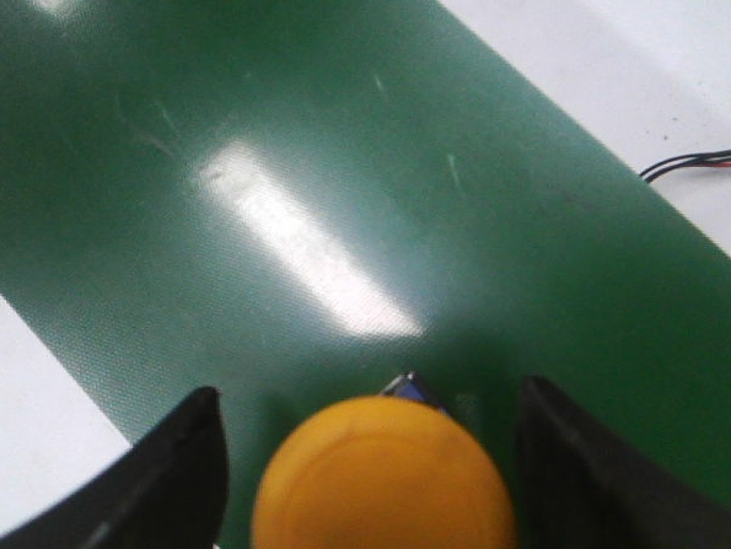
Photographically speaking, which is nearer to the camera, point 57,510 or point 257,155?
point 57,510

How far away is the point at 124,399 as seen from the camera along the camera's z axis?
168mm

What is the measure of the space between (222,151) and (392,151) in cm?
4.9

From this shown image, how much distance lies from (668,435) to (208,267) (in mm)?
130

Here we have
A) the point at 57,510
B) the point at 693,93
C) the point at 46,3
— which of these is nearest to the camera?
the point at 57,510

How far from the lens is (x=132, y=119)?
7.09 inches

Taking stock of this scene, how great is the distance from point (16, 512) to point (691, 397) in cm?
23.9

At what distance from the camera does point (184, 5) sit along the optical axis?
18.4 centimetres

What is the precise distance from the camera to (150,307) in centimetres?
17.2

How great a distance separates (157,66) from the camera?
0.597ft

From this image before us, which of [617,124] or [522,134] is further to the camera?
[617,124]

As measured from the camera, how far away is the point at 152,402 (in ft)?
0.550

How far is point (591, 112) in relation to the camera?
0.241m

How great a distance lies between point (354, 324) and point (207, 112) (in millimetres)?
77

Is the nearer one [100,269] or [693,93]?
[100,269]

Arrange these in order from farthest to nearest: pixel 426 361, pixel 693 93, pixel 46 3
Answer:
pixel 693 93 → pixel 46 3 → pixel 426 361

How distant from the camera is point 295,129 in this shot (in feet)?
0.577

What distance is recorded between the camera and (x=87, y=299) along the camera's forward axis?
0.173m

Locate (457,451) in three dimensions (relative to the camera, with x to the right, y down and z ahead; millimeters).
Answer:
(16, 30, 104)

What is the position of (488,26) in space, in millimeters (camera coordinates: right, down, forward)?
(51, -102, 249)

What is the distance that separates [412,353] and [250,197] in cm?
6.4

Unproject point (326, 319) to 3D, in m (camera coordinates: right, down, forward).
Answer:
(-0.011, 0.013, 0.167)

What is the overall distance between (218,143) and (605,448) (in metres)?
0.134
